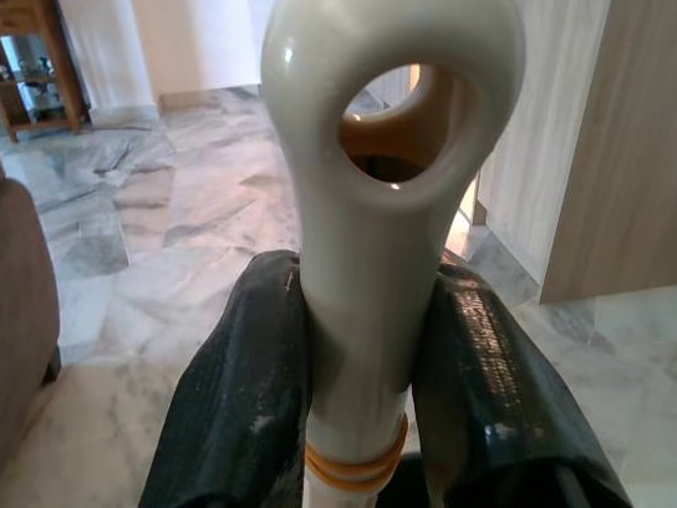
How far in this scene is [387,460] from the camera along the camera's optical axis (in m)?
0.11

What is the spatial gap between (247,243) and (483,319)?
147.1cm

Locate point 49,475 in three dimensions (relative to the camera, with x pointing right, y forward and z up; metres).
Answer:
(-0.515, 0.891, -0.394)

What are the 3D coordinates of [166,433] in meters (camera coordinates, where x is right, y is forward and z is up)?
(-0.022, 0.064, -0.023)

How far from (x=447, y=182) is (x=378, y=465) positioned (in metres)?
0.07

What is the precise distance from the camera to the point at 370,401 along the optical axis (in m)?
0.09

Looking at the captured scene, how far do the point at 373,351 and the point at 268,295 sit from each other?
0.02 metres

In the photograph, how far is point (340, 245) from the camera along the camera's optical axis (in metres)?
0.07

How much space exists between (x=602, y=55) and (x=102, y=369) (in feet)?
3.87

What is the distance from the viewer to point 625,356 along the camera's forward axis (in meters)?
1.09

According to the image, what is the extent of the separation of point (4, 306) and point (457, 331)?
95.2cm

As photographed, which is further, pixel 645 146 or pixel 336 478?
pixel 645 146

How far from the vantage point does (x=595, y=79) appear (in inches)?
36.60

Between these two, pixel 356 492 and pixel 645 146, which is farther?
pixel 645 146

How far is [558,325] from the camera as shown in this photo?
1176 mm

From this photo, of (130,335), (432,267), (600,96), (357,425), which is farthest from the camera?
(130,335)

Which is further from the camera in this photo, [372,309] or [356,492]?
[356,492]

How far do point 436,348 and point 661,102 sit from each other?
1.12 meters

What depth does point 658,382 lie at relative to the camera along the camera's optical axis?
3.367 feet

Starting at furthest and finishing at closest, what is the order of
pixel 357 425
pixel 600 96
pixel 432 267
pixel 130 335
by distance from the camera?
1. pixel 130 335
2. pixel 600 96
3. pixel 357 425
4. pixel 432 267

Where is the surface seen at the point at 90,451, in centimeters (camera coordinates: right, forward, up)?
(-46.0, 93.0, -36.6)

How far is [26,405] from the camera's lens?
88.8cm

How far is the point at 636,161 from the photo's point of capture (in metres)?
1.04
